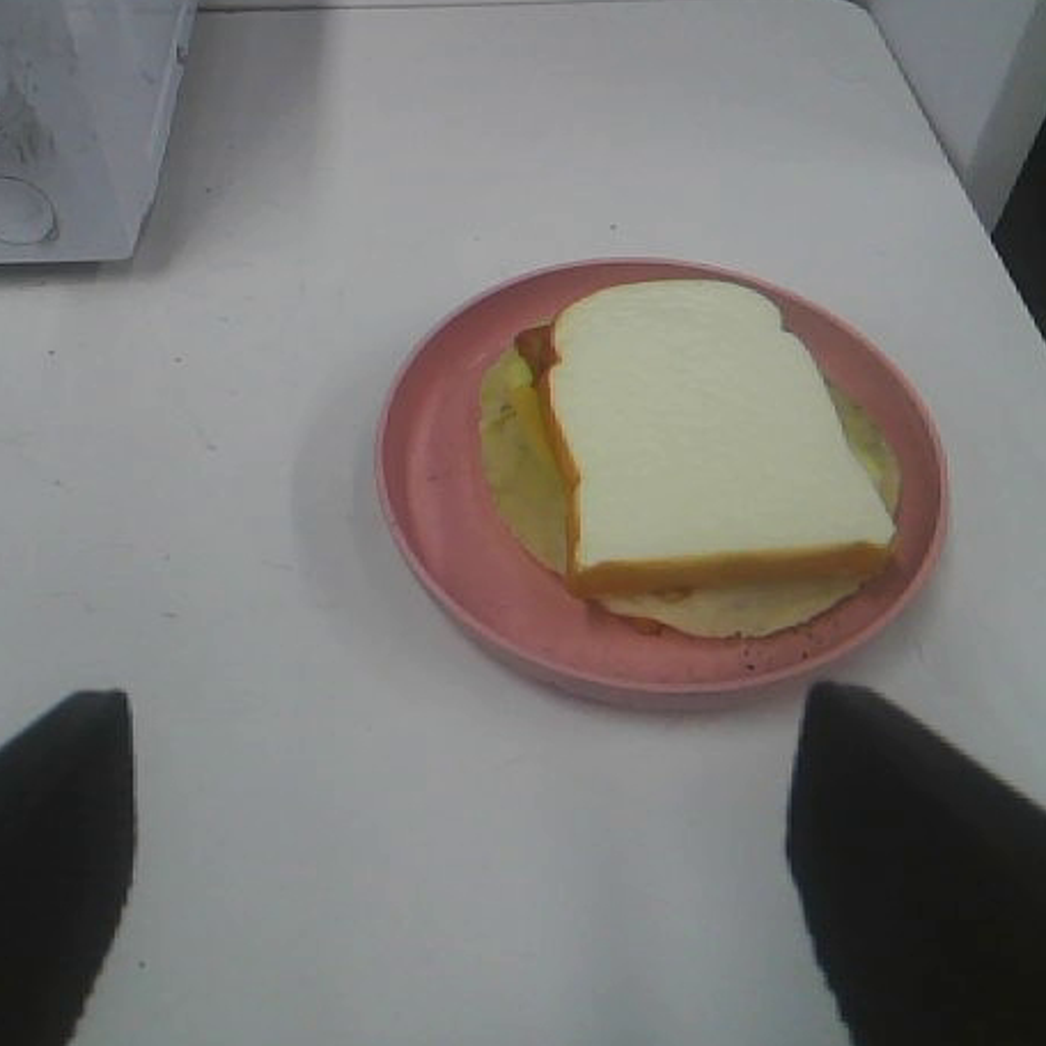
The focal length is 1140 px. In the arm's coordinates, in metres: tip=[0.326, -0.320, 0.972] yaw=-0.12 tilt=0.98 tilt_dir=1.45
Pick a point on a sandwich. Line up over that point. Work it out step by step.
Sandwich: at (705, 439)
Where the gripper would land: below the image
Error right in the image ≈ 0.090 m
Error up in the image ≈ 0.197 m
Image right, in the arm's axes = (cos(yaw), sin(yaw)) = (cos(-0.12), sin(-0.12)) = (0.993, -0.120)
Image up, in the arm's axes = (-sin(yaw), cos(yaw)) = (0.120, 0.993)
Move = error right × image right + error up × image up = 0.090 × (0.993, -0.120) + 0.197 × (0.120, 0.993) = (0.113, 0.185) m
New position = tip + move = (0.326, -0.320) + (0.113, 0.185) = (0.439, -0.135) m
Length of the move = √(0.113² + 0.185²) = 0.217 m
Lined up to begin with (within 0.02 m)? 0.217 ≥ 0.02, so no
